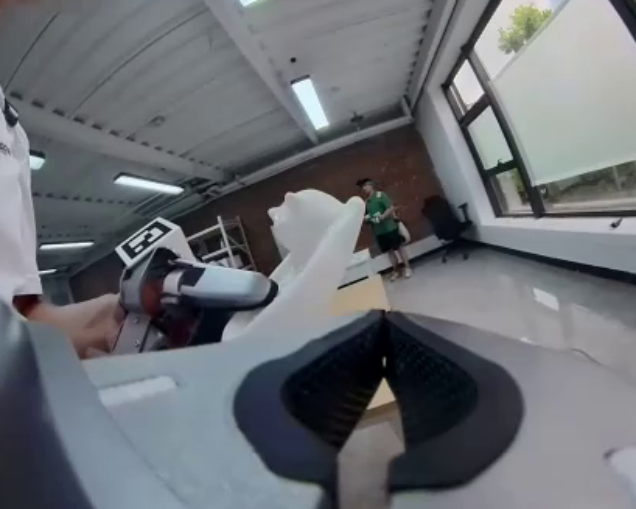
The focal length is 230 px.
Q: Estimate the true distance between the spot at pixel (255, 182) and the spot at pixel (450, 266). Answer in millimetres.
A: Around 3456 millimetres.
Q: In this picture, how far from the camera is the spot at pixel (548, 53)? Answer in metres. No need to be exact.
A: Around 0.75 metres.
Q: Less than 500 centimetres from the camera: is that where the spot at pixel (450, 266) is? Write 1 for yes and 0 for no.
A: 1
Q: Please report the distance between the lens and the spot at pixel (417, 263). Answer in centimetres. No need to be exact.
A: Around 357 centimetres.
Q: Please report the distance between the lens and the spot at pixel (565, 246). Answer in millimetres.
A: Around 1197 millimetres.
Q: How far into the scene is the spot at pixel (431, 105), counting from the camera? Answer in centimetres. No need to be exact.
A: Around 251 centimetres.
